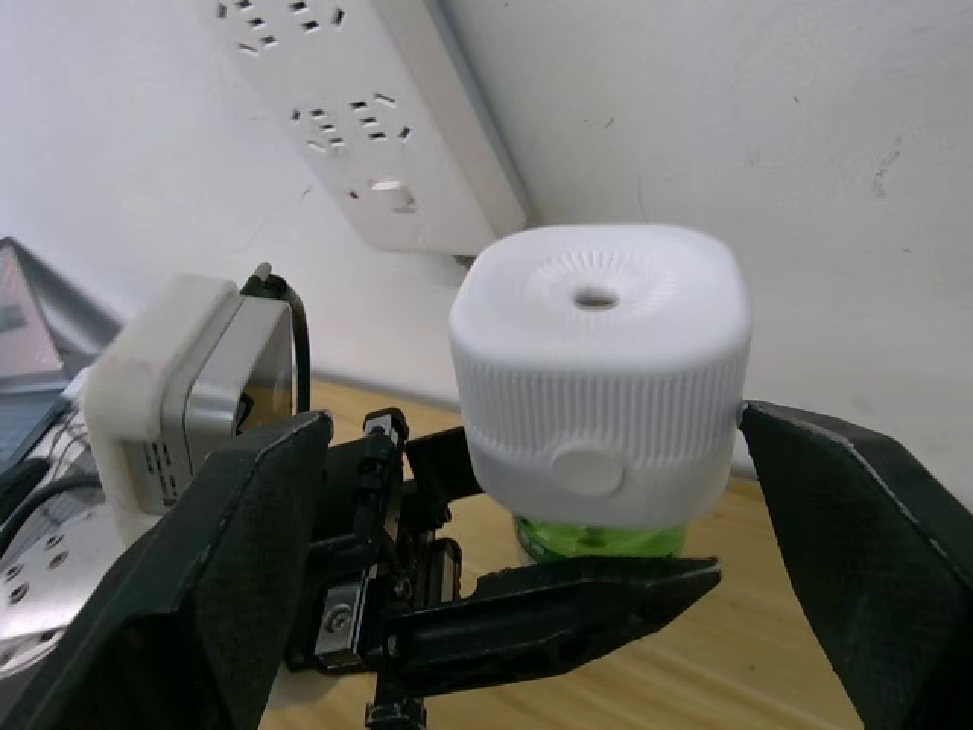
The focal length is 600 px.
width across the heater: 4.6 cm
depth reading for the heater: 8.9 cm
